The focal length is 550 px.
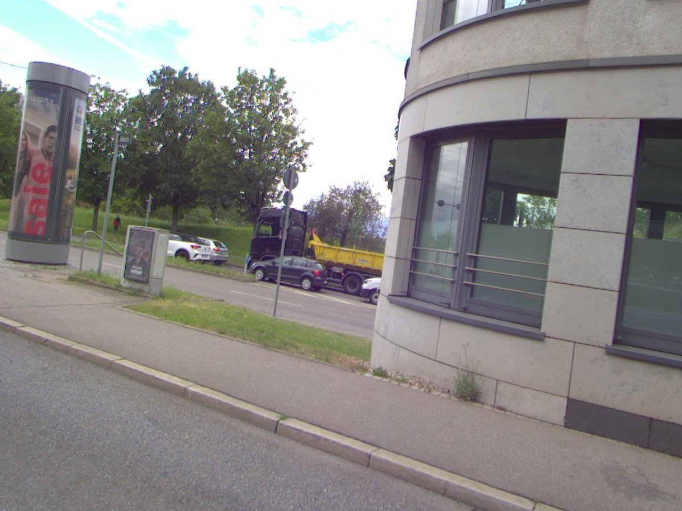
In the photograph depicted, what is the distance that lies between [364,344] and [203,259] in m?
17.0

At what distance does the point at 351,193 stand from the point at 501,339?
119 ft

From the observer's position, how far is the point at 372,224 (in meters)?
42.7

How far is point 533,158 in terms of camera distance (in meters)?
8.31

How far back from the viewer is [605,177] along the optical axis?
5.00 m

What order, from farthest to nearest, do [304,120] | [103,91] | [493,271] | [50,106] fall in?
[103,91] > [304,120] > [50,106] > [493,271]

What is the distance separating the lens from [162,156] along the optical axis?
3991cm

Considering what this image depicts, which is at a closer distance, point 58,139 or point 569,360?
point 569,360

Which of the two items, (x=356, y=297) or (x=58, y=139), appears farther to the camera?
(x=356, y=297)

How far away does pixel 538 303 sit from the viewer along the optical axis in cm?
558

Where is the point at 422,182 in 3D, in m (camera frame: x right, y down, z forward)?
(1.04, -0.90, 7.02)

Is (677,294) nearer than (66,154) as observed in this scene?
Yes

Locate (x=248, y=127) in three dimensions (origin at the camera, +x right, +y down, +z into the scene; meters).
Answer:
(-5.29, -7.03, 31.27)

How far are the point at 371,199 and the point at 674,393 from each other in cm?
3577

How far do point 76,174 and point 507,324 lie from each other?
12415 mm

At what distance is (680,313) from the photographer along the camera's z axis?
488 cm

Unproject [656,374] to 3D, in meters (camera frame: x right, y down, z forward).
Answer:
(2.71, 0.98, 4.77)

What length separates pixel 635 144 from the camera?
4.89 metres

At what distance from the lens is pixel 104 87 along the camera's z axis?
37.3 metres

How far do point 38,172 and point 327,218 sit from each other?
2655 cm

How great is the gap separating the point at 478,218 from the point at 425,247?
124 cm

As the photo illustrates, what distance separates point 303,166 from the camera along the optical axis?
35.4m

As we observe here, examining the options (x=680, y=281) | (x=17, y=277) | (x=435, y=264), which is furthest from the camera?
(x=17, y=277)
